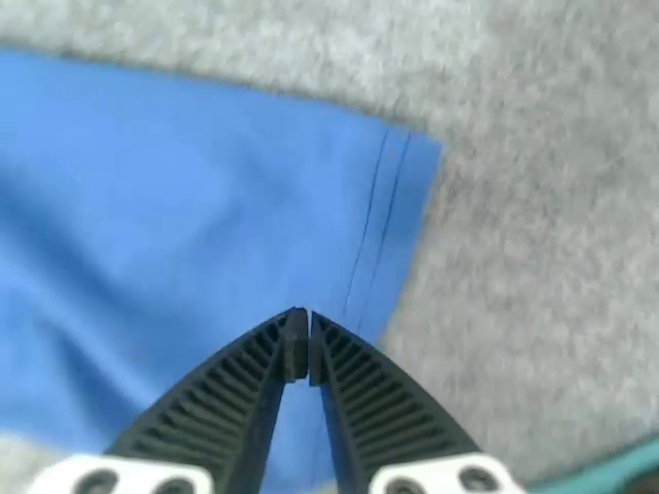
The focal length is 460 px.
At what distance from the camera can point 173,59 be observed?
5.91 inches

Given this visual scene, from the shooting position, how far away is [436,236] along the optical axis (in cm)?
17.3

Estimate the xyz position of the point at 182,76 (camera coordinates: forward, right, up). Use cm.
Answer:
(15.2, -5.1, 5.6)

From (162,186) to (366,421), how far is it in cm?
11.3

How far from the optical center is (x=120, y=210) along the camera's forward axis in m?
0.164

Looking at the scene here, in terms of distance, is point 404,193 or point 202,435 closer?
point 202,435

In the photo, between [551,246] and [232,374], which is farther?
[551,246]

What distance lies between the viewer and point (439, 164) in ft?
0.538

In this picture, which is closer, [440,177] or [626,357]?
[440,177]

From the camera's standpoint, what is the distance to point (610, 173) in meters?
0.169

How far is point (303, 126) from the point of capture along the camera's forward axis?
158mm

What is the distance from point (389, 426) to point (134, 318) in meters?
0.122

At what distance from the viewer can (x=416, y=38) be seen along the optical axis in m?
0.151

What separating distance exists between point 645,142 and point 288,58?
0.422ft

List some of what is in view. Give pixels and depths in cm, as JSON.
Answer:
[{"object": "teal strip", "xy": [618, 468], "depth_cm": 20.5}]

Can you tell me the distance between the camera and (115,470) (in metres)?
0.071

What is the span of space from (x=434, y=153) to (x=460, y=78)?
1.01 inches

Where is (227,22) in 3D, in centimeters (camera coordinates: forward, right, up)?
(14.7, -3.6, 7.1)
